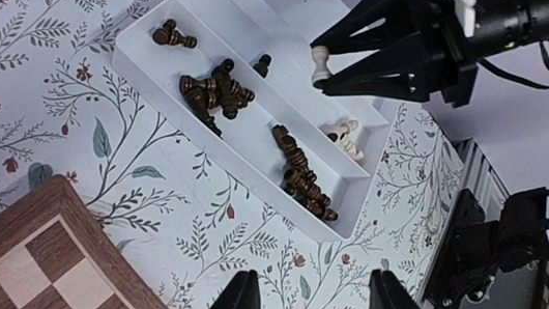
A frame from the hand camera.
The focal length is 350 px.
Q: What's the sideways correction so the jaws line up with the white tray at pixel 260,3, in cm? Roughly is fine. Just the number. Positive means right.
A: -6
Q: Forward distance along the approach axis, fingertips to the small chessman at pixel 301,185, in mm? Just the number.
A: 193
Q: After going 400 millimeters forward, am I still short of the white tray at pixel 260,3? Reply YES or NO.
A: NO
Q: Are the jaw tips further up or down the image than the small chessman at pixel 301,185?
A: down
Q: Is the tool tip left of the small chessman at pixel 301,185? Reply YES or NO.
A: NO
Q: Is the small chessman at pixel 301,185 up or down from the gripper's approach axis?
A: down
